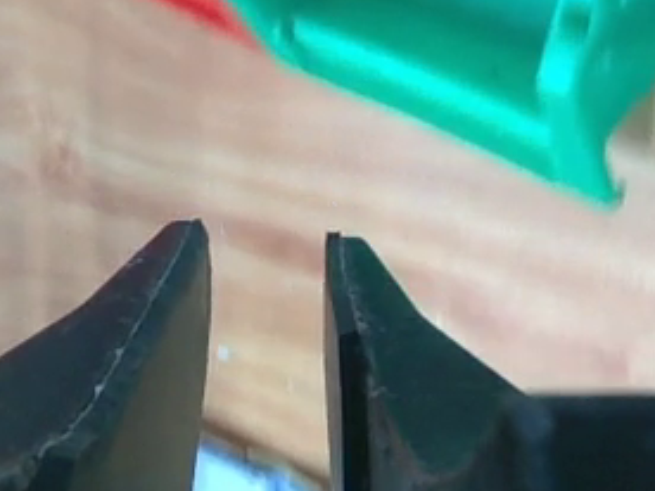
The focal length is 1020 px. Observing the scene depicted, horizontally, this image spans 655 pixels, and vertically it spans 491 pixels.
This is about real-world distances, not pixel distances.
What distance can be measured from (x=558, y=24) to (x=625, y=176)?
3.70 inches

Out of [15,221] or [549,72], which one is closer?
[549,72]

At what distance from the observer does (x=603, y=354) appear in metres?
0.32

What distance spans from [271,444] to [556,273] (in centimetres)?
15.9

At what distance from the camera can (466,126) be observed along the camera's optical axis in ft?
0.92

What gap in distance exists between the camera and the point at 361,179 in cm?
36.2

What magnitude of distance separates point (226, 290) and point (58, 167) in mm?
118

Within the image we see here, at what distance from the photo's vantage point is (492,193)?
0.33 meters

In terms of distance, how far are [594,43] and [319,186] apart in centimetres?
17.7

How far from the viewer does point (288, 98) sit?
0.38 meters

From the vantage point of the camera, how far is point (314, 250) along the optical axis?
0.39 m

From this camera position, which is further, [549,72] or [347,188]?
[347,188]

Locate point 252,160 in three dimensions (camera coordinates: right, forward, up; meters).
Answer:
(-0.029, 0.395, 0.034)

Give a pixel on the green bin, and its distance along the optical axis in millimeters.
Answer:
(447, 36), 300 millimeters

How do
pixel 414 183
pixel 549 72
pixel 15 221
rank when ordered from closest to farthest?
pixel 549 72
pixel 414 183
pixel 15 221

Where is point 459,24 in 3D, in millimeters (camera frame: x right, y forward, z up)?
(41, 311, 69)

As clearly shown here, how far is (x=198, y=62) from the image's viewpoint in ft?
1.32

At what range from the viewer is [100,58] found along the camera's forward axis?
0.44m
